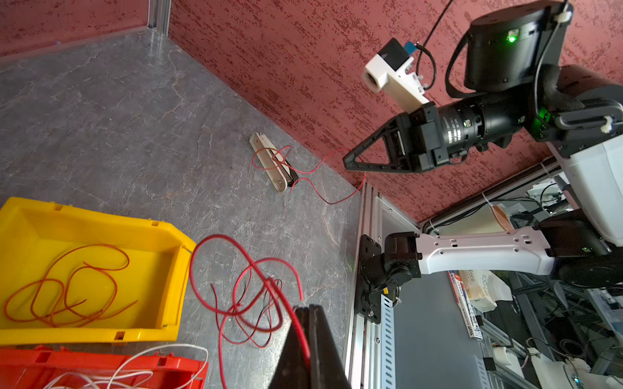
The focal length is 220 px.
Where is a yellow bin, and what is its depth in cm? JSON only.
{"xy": [148, 288], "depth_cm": 30.0}
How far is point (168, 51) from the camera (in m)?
0.543
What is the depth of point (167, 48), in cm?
54.7
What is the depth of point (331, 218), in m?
0.583
